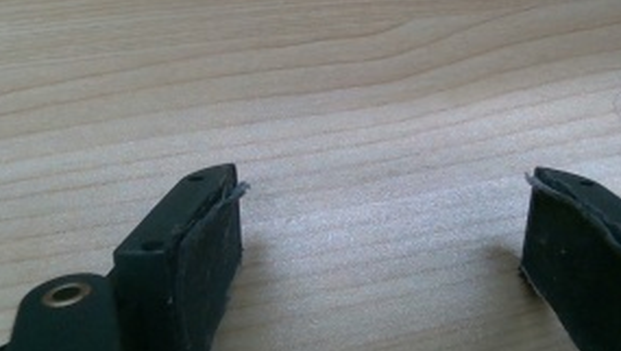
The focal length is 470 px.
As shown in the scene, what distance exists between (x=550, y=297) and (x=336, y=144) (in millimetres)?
61

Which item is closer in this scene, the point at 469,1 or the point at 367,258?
the point at 367,258

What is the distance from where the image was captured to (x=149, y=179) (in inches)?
4.70

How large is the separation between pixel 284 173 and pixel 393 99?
0.04 m

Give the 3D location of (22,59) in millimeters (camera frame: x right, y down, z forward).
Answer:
(-83, -33, 141)

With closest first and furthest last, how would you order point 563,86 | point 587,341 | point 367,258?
point 587,341 → point 367,258 → point 563,86

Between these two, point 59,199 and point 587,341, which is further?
point 59,199

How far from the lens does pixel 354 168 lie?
118 mm

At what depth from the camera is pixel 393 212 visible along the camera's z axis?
112 mm

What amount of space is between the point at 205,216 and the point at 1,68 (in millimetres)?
103

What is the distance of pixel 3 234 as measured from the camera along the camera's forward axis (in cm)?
11.4

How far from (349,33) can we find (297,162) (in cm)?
4.7

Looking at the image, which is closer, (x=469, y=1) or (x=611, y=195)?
(x=611, y=195)

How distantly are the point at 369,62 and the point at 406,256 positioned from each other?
0.192 feet

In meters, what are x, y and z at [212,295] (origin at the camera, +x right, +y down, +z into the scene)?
(-0.016, 0.019, 0.077)

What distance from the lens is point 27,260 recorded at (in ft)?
0.36

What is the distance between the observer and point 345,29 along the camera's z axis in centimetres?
14.2

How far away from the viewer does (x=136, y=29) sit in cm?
14.5

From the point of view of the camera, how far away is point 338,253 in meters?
0.11

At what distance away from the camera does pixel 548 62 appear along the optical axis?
0.433ft

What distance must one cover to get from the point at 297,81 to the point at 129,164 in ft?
0.16

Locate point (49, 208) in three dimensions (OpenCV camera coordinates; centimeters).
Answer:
(-6.2, 0.8, 11.7)

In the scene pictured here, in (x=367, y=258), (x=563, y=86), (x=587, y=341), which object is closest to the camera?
(x=587, y=341)
